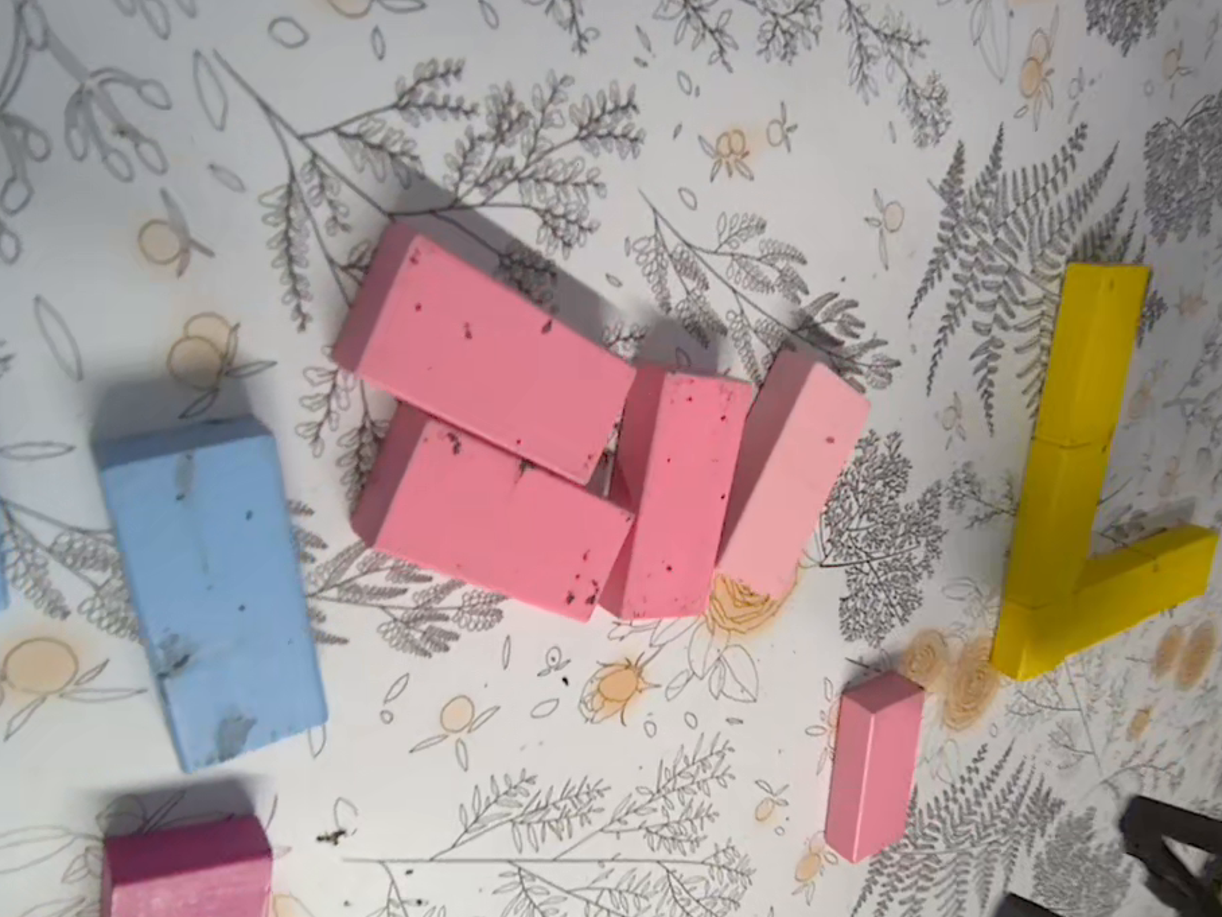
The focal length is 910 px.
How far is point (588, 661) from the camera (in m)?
0.25
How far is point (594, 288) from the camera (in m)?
0.21
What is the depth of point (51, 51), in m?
0.14
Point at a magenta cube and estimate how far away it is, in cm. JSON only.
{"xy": [187, 881], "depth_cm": 18.2}
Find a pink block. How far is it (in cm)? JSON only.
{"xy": [448, 335], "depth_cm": 17.9}
